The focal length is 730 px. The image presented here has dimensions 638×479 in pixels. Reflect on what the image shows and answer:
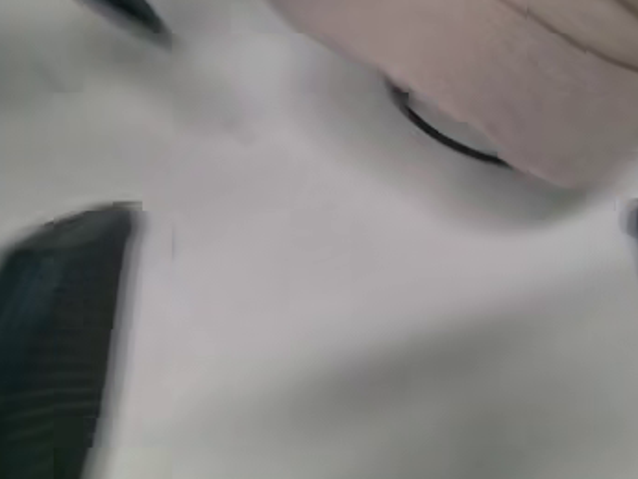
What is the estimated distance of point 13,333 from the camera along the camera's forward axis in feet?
0.211

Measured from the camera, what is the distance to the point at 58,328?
0.232 feet

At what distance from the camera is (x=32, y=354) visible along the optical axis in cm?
6.5

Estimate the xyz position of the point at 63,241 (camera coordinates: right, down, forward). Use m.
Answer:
(-0.028, 0.000, 0.079)

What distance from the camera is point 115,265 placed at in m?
0.089

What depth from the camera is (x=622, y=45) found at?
25.3 cm

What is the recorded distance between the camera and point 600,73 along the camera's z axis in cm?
26.0

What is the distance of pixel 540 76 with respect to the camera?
0.844ft

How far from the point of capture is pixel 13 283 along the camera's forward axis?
0.070 metres

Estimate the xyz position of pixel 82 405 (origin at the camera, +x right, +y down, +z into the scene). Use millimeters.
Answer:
(-25, 18, 77)

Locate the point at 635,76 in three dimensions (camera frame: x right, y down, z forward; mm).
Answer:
(114, -59, 264)

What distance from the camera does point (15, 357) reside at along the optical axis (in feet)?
0.205
